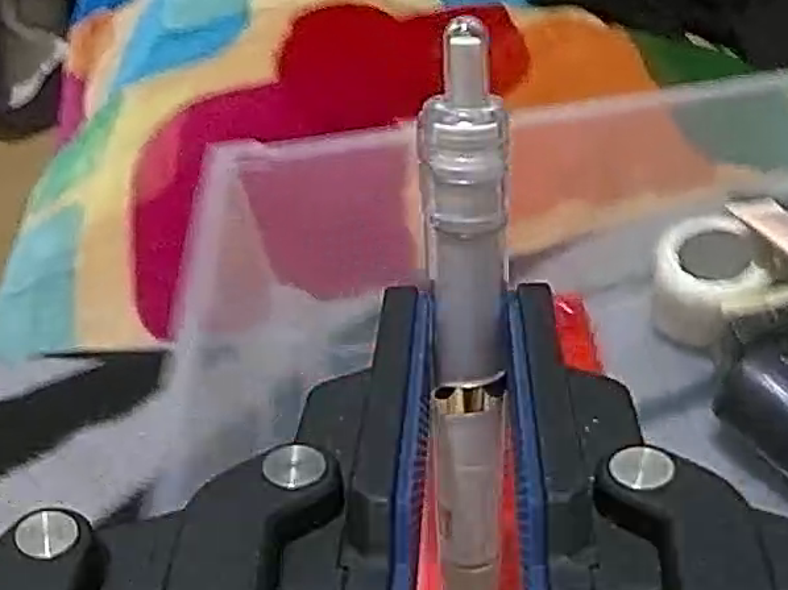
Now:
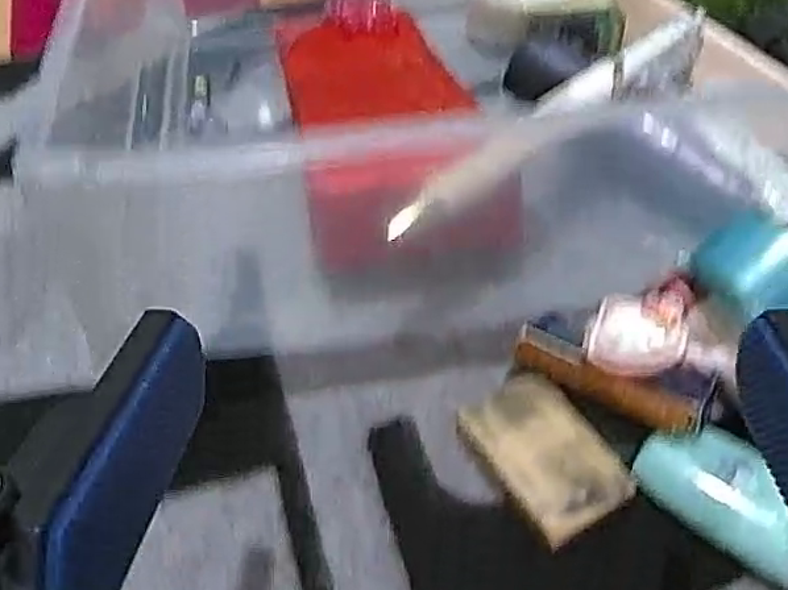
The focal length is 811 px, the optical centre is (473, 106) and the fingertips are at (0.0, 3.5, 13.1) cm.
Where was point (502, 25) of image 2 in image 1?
[698, 326]
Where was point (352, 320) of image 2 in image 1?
out of view
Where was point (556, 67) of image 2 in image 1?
[780, 398]
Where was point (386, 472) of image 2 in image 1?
out of view
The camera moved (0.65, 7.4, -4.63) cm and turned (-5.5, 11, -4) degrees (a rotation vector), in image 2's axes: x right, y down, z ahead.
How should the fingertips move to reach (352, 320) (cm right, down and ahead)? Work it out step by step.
In image 1: out of view, so can't triangulate
Estimated depth ≈ 19.5 cm
Right of the camera ≈ -3.0 cm
Down from the camera ≈ 5.3 cm
Offset = (right, down, depth) − fingertips = (-3.0, 5.3, 19.5) − (0.0, 3.5, 13.1) = (-3.0, 1.8, 6.4) cm
Between the fingers? no
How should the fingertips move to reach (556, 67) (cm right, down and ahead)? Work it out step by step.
In image 1: (780, 398)
Lens distortion: too large to triangulate
Estimated depth ≈ 25.3 cm
Right of the camera = (x − centre x) × depth ÷ focal length = (556 − 473) × 25.3 ÷ 811 = 2.6 cm
Down from the camera = (y − centre y) × depth ÷ focal length = (67 − 106) × 25.3 ÷ 811 = -1.2 cm
Offset = (right, down, depth) − fingertips = (2.6, -1.2, 25.3) − (0.0, 3.5, 13.1) = (2.6, -4.7, 12.2) cm
Between the fingers? no
